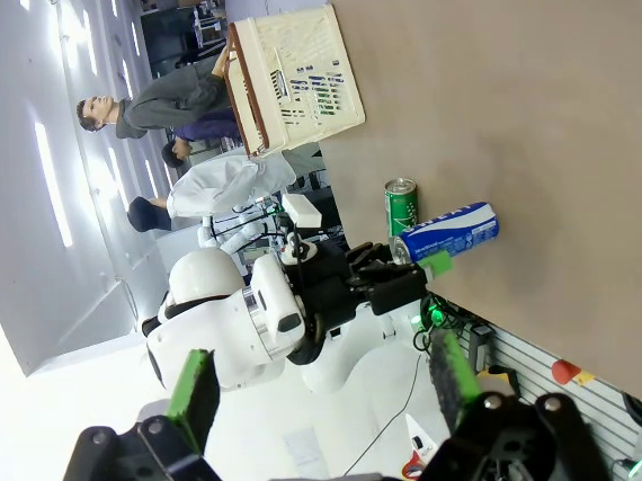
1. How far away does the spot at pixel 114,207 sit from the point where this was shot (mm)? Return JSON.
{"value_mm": 4199}
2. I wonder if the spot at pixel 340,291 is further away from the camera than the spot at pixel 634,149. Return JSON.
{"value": true}
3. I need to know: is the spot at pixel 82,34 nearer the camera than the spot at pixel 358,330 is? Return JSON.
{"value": false}
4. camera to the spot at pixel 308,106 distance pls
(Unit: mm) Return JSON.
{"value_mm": 728}
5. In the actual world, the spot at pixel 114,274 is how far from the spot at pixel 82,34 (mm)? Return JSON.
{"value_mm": 3110}
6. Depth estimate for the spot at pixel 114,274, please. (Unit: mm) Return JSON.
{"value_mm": 3748}
